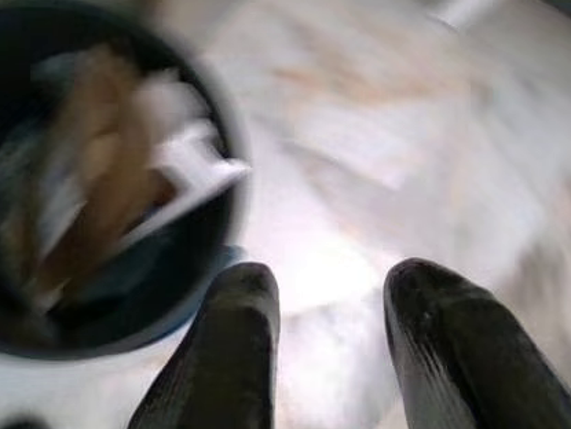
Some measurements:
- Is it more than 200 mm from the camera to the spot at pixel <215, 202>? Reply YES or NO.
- YES
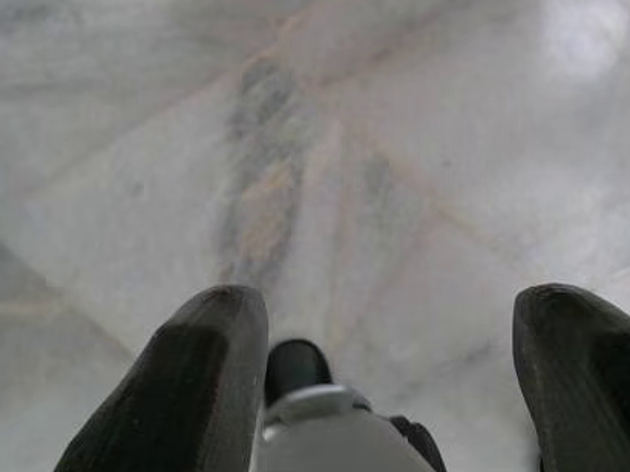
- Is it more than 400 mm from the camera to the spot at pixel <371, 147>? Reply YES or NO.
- YES
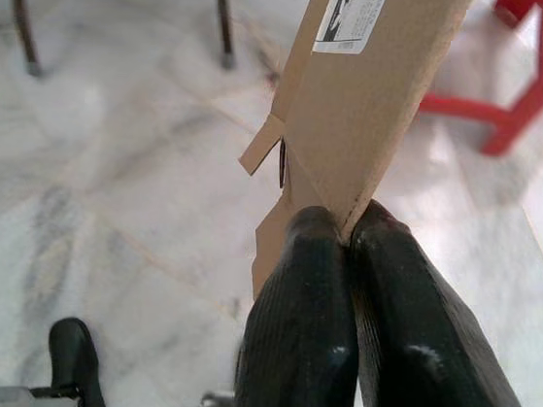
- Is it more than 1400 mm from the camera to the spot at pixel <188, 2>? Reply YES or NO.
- NO
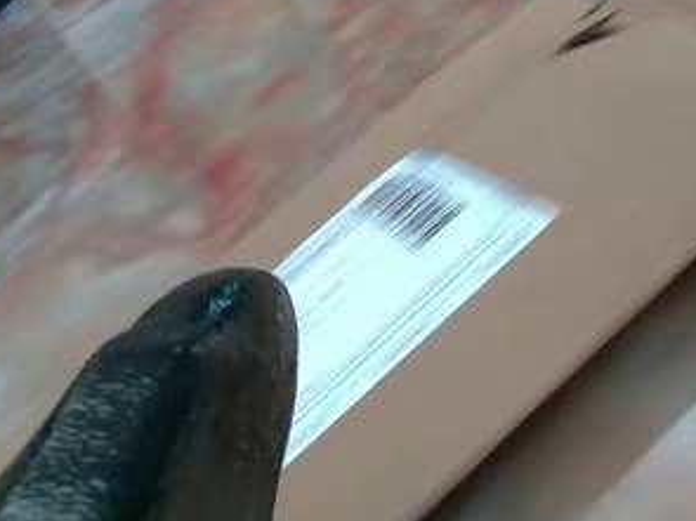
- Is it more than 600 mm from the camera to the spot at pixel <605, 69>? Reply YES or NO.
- NO
